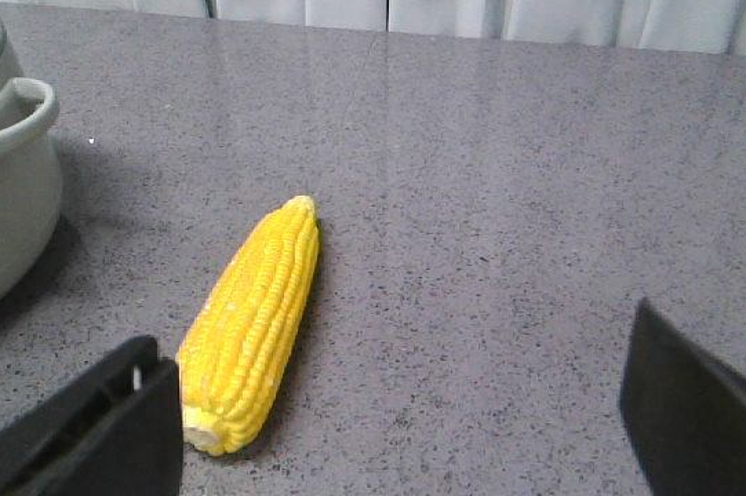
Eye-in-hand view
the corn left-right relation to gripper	left
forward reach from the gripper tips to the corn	6.9 inches
